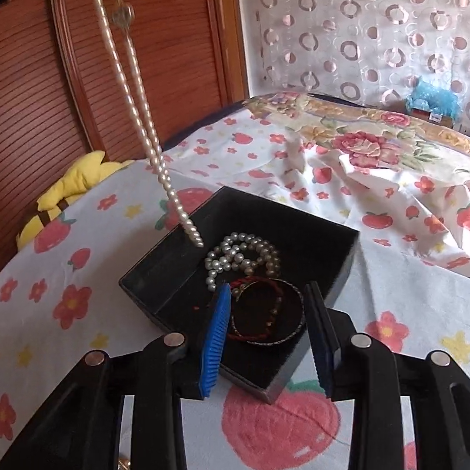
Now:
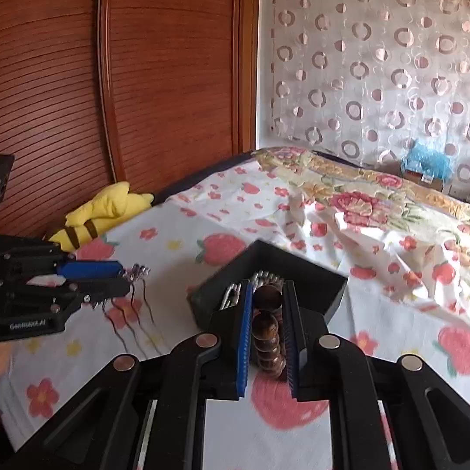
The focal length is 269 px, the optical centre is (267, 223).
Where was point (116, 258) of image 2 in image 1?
[71, 239]
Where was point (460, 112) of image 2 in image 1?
[464, 47]
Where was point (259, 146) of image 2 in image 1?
[251, 96]
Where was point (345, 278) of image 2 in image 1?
[356, 231]
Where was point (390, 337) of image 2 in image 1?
[425, 317]
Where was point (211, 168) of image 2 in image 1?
[198, 124]
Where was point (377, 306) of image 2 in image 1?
[404, 271]
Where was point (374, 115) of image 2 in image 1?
[372, 53]
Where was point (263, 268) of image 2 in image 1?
[237, 228]
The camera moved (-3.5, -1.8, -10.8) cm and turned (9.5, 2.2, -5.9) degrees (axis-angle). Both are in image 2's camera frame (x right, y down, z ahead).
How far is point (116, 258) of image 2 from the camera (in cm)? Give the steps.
Same point in image 1: (71, 239)
Lens distortion: too large to triangulate
Depth by eye ≈ 38.6 cm
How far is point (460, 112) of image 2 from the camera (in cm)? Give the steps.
Same point in image 1: (464, 47)
Lens distortion: too large to triangulate
Depth by eye ≈ 139.4 cm
